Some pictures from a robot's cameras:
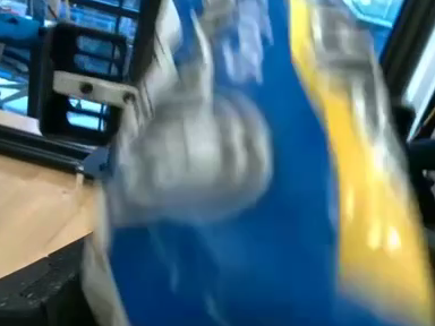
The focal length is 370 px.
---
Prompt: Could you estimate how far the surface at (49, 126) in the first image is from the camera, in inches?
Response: About 7 inches.

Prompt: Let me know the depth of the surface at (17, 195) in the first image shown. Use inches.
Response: About 21 inches.

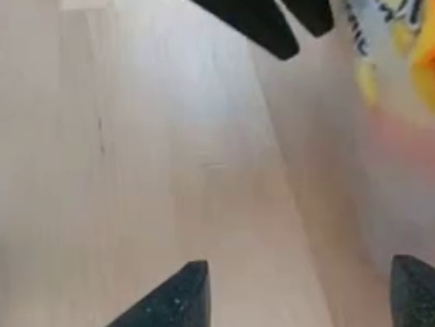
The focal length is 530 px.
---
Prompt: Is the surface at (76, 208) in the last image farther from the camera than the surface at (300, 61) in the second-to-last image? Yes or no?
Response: Yes.

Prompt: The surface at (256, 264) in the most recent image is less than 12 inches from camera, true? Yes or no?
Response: Yes.

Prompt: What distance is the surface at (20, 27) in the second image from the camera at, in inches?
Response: About 11 inches.

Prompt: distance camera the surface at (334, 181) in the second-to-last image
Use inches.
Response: About 2 inches.

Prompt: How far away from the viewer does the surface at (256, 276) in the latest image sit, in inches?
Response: About 7 inches.

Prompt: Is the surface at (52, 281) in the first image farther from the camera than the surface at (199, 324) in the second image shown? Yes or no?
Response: No.

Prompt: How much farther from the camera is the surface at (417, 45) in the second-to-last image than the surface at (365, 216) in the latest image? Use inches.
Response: 11 inches.

